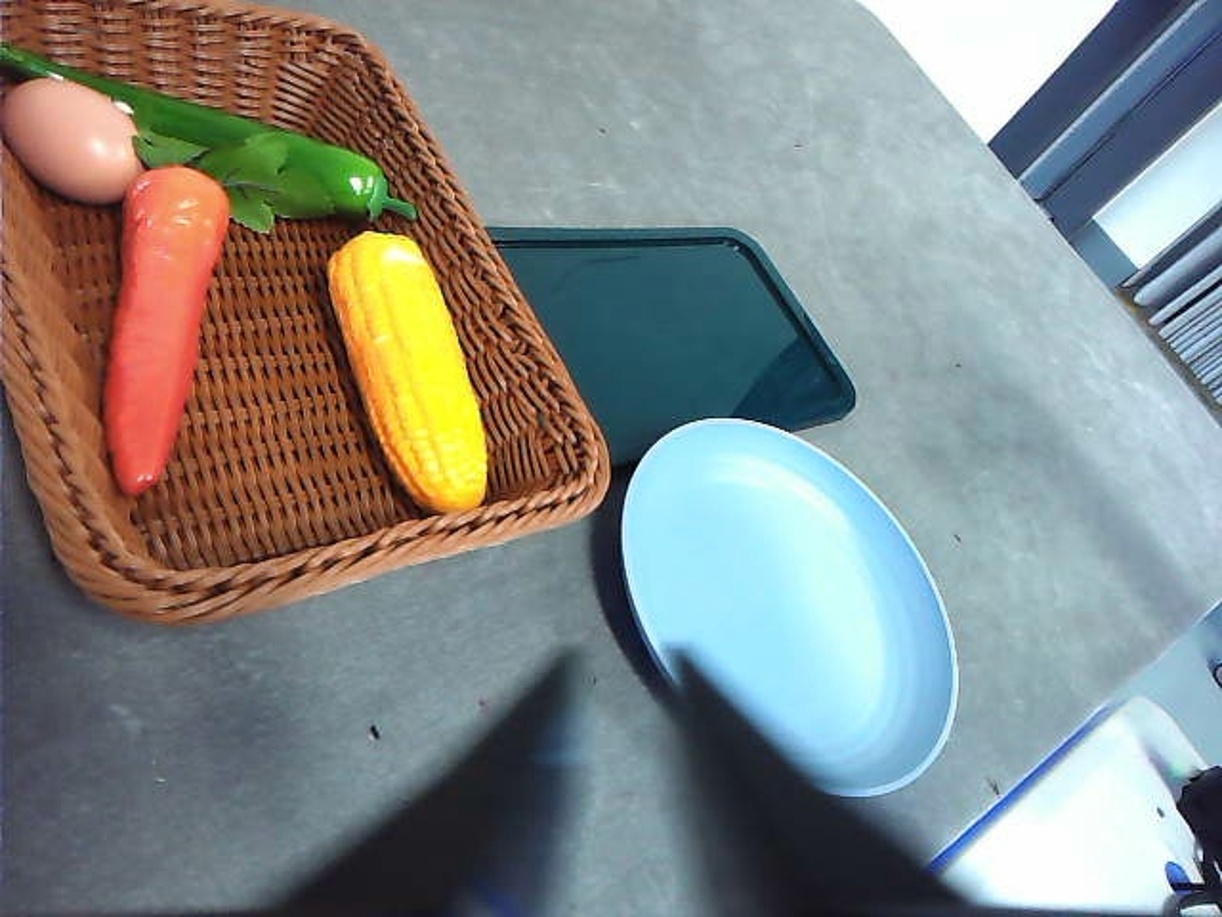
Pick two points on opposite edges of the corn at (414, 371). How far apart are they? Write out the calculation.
Actual size ≈ 4.5 cm
Edge pixels: (360, 390), (465, 355)
Apparent size = √((465 - 360)² + (390 - 355)²) = 111 px
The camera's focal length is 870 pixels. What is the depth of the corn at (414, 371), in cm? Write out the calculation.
Depth = focal length · actual size / apparent size = 870 · 4.5 / 111 = 35.3 cm
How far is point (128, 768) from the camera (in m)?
0.275
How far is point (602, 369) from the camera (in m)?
0.482
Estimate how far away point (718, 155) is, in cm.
69.2
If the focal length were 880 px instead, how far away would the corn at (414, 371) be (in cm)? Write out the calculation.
Depth = focal length · actual size / apparent size = 880 · 4.5 / 111 = 35.7 cm
